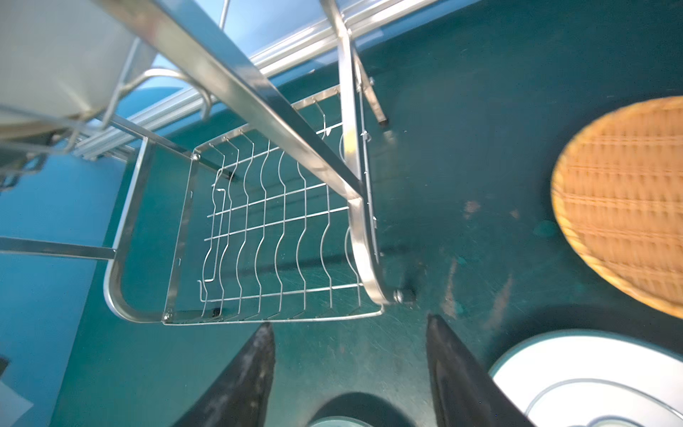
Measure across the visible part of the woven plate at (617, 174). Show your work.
Actual size ~ 15.3 cm
Edges: (617, 110), (617, 287)
Size in the image = 287 - 110 = 177 px
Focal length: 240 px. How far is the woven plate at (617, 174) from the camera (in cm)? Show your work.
Depth = focal length * actual size / size in the image = 240 * 15.3 / 177 = 20.7 cm
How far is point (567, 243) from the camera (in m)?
0.23
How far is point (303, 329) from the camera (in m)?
0.32
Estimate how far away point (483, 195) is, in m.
0.28
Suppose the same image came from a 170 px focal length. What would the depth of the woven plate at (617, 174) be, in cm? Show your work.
Depth = focal length * actual size / size in the image = 170 * 15.3 / 177 = 14.7 cm
